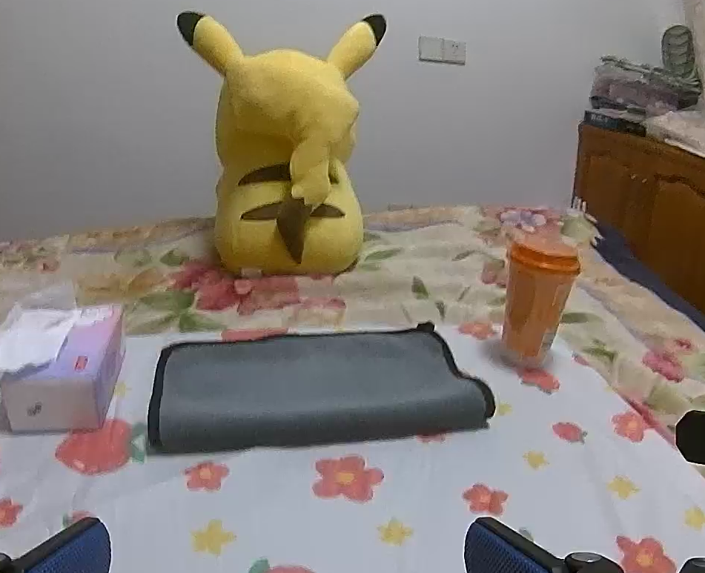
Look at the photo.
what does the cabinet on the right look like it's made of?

brown wood

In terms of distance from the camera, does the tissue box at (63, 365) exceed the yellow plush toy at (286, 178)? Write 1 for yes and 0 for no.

0

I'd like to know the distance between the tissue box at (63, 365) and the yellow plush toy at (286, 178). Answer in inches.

I'd say 18.7 in.

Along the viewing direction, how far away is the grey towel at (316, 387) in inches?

The depth is 19.7 in.

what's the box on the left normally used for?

holding and dispensing tissues

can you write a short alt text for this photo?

a folded grey cloth lies on a flowered sheet between a tissue box and an orange cup, with a pikachu plush facing away behind it.

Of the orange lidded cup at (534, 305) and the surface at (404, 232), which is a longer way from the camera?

My answer is the surface at (404, 232).

